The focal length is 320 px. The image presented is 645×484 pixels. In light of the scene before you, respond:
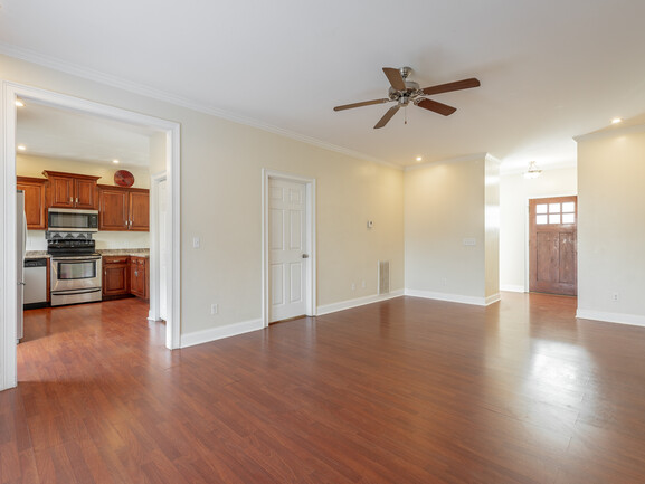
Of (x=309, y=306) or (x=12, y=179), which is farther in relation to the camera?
(x=309, y=306)

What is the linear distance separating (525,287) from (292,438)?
24.6 ft

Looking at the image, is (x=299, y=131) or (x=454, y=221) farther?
(x=454, y=221)

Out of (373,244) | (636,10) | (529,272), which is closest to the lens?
(636,10)

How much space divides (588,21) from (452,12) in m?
1.02

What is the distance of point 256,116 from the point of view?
13.6 feet

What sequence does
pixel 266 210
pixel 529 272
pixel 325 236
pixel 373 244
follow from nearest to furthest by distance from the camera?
pixel 266 210
pixel 325 236
pixel 373 244
pixel 529 272

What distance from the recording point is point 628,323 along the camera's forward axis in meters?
4.80

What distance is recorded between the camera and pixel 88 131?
4531 mm

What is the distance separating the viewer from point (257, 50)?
105 inches

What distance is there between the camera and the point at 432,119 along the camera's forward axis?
4.20m

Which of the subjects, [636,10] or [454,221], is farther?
[454,221]

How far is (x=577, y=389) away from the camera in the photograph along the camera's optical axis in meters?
2.73

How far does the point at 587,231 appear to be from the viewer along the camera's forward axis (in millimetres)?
5107

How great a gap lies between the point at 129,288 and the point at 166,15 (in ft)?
19.1

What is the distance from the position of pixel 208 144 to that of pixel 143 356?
8.21ft

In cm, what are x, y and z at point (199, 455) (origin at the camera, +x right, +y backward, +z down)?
(-72, -184, 124)

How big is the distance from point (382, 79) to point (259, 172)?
2.00m

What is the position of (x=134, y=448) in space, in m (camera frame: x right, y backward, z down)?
(-1.13, -1.87, 1.24)

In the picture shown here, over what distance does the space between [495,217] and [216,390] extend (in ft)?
20.0

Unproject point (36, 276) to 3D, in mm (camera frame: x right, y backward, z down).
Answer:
(-5041, -5428, 609)

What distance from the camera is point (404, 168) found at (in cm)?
717

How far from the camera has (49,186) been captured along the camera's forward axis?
5784 millimetres
